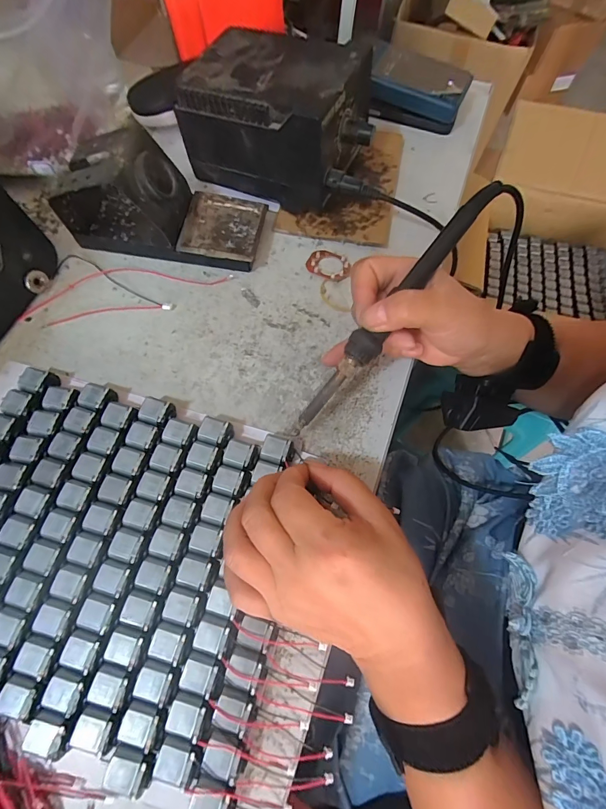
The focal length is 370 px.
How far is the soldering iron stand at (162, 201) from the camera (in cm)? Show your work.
Opposite edges: (76, 155), (252, 269)
True size ≈ 17.9 cm
Apparent size = √((252 - 76)² + (269 - 155)²) = 210 px
Depth = focal length · true size / apparent size = 370 · 17.9 / 210 = 31.5 cm
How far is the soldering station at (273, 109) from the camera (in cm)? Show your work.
Opposite edges: (175, 114), (368, 114)
True size ≈ 17.7 cm
Apparent size = 368 - 175 = 193 px
Depth = focal length · true size / apparent size = 370 · 17.7 / 193 = 33.9 cm
